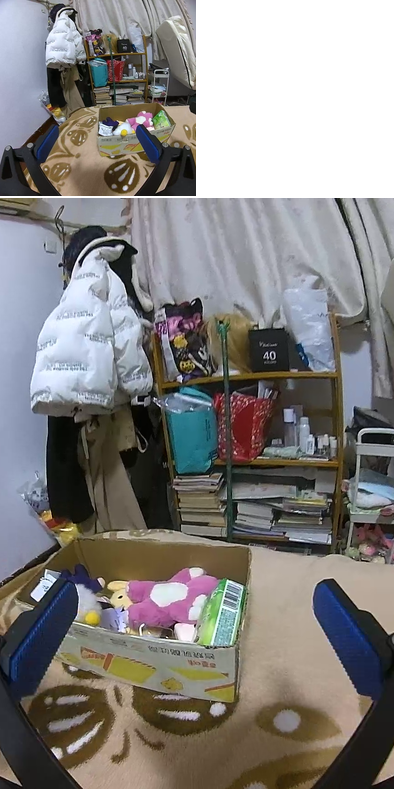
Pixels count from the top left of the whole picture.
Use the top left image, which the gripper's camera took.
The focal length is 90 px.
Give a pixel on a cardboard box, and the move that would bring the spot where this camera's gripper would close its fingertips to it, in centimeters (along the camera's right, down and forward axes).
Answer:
(118, 142), offset (5.7, 8.6, 9.8)

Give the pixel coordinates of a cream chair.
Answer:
(186,60)

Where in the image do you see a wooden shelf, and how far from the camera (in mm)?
[129, 81], 1052 mm

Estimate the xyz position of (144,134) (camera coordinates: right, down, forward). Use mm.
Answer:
(48, 38, 83)

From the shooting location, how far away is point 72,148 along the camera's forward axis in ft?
1.070

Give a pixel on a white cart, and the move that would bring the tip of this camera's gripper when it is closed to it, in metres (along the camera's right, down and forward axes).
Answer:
(159, 87), offset (0.718, -0.160, 0.781)

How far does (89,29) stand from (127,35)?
0.521m

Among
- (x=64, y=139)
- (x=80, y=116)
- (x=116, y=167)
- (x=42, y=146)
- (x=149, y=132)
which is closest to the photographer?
(x=42, y=146)

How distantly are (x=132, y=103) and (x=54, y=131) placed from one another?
3.863 ft

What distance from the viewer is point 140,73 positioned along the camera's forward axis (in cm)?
107.1

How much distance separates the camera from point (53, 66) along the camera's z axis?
0.712 m

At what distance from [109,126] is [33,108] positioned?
1.026m

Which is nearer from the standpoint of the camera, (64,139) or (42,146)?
(42,146)

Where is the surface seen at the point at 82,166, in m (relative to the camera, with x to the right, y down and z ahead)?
(-0.053, 0.226, 0.244)

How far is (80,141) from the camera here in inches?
14.14

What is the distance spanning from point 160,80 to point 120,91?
0.614 metres

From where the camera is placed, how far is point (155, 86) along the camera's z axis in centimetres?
92.2

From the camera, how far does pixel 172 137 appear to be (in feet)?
0.877

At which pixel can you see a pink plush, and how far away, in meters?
(140,120), 0.308 meters

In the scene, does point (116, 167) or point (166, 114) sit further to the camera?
point (166, 114)

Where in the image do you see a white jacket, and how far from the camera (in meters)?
[63, 48], 0.683 meters

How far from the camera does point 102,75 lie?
1.032m

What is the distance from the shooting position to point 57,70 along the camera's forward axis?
36.14 inches
